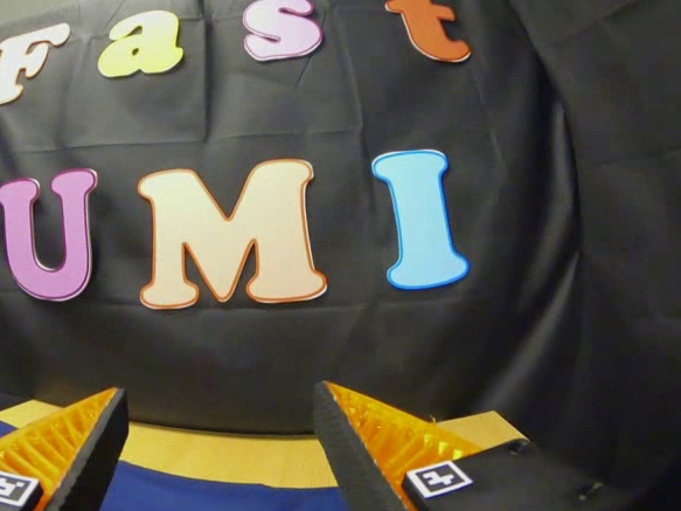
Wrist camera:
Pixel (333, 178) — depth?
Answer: 73.8 cm.
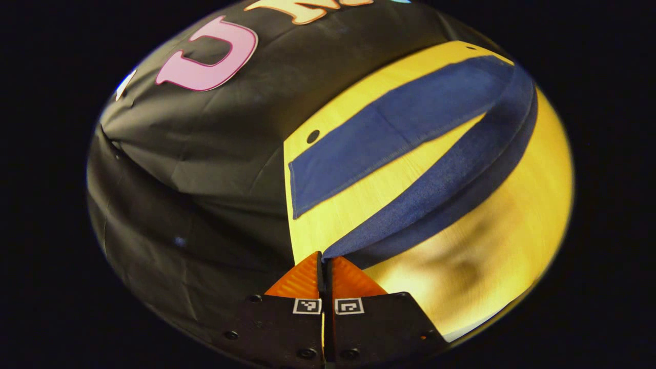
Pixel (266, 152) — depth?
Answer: 69.7 cm.
